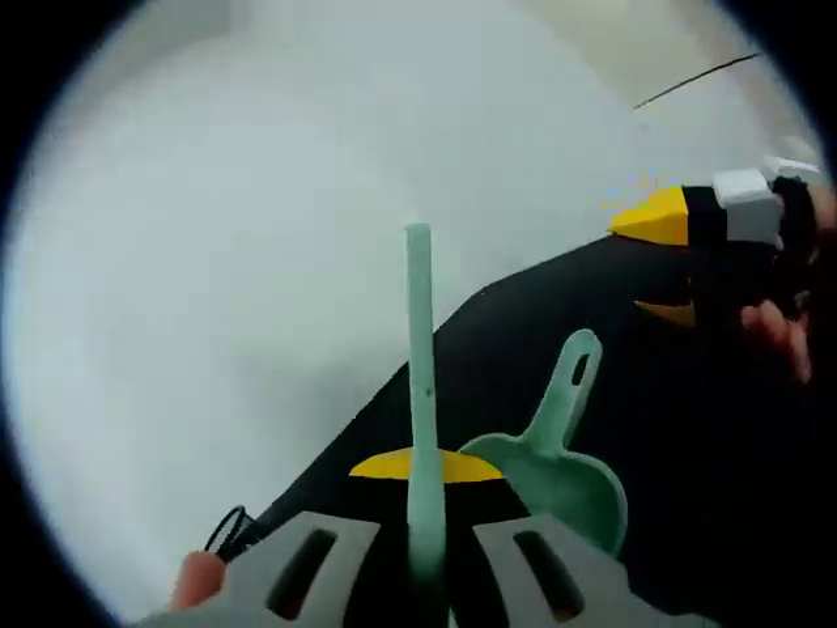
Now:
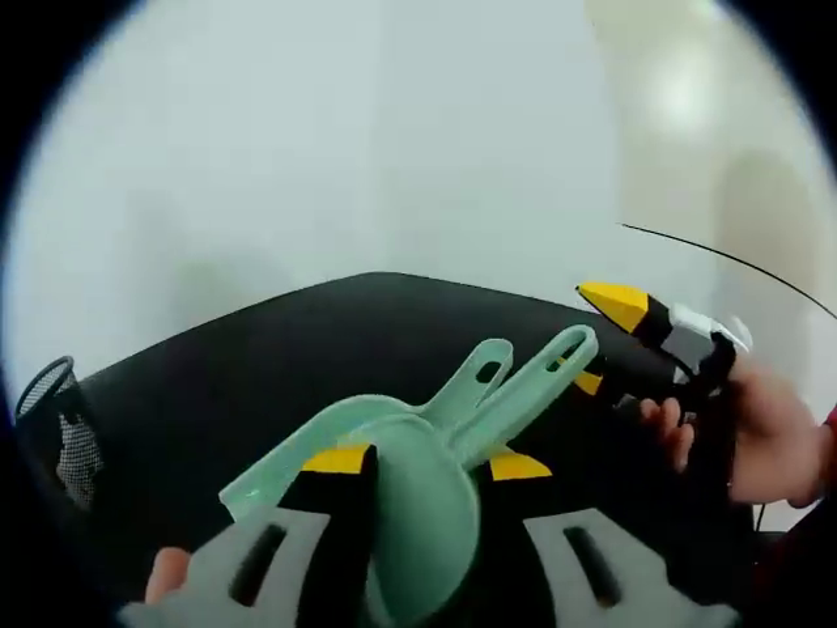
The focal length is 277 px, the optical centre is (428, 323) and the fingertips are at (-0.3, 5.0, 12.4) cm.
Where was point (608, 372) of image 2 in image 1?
[696, 294]
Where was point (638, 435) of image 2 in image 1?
[749, 351]
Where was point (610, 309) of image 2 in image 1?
[649, 233]
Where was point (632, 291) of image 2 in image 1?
[660, 197]
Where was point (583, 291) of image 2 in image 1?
[616, 228]
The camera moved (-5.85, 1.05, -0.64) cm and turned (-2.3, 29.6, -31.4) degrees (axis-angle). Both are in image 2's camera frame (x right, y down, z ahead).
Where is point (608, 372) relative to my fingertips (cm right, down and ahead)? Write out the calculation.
Same point in image 1: (696, 294)
Lens distortion: too large to triangulate
Depth by eye ≈ 16.7 cm
Right of the camera ≈ 13.1 cm
Down from the camera ≈ 3.6 cm
From the fingertips = (right, down, depth) - fingertips = (13.1, 3.6, 16.7) - (-0.3, 5.0, 12.4) = (13.4, -1.4, 4.3) cm
Between the fingers? no
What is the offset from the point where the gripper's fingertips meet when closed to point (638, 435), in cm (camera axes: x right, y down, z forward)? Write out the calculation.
Same point in image 1: (749, 351)
Lens distortion: too large to triangulate
Depth by eye ≈ 14.8 cm
Right of the camera ≈ 15.7 cm
Down from the camera ≈ 8.3 cm
From the fingertips = (right, down, depth) - fingertips = (15.7, 8.3, 14.8) - (-0.3, 5.0, 12.4) = (16.0, 3.3, 2.4) cm
Between the fingers? no
